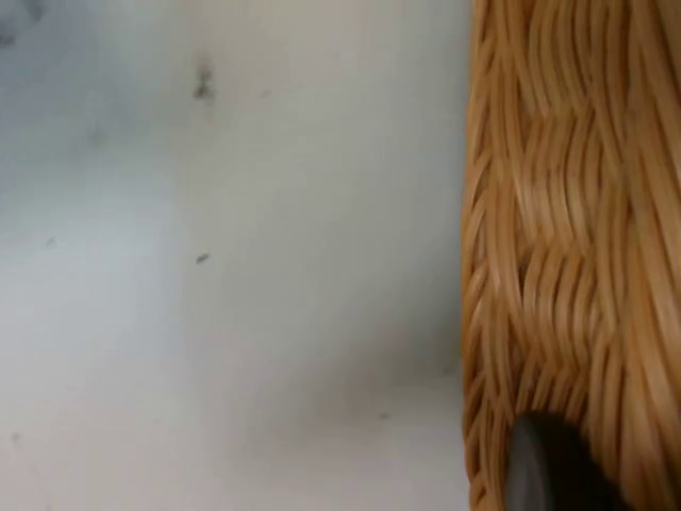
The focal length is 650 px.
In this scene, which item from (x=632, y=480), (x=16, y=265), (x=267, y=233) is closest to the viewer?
(x=632, y=480)

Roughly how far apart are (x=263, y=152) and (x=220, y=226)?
0.021 metres

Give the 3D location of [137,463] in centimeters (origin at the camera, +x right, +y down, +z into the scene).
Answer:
(-4.6, 4.4, 14.7)

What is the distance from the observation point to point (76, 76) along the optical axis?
0.133m

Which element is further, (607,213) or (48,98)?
(48,98)

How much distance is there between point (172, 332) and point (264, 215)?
36 mm

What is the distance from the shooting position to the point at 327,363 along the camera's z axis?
17.7 centimetres

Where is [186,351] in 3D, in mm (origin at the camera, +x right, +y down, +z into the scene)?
(-37, 20, 153)

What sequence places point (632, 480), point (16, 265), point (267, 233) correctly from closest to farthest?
point (632, 480)
point (16, 265)
point (267, 233)

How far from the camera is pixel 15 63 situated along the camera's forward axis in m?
0.125

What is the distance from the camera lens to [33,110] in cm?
12.8

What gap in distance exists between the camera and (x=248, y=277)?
16.2cm

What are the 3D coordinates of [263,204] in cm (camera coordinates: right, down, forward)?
(-2.0, -1.6, 16.3)

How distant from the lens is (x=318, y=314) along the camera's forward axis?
17.5cm

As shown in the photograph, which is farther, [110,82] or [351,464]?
[351,464]

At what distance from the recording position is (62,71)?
0.131m

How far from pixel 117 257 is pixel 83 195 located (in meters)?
0.015

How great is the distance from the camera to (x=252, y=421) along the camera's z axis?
165 mm

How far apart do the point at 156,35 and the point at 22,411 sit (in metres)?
0.083

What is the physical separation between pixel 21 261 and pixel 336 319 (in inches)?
3.14

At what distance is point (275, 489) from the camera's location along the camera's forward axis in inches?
6.68

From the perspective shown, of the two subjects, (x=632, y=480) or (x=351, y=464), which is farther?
(x=351, y=464)

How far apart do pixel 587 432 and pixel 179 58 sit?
0.113 meters
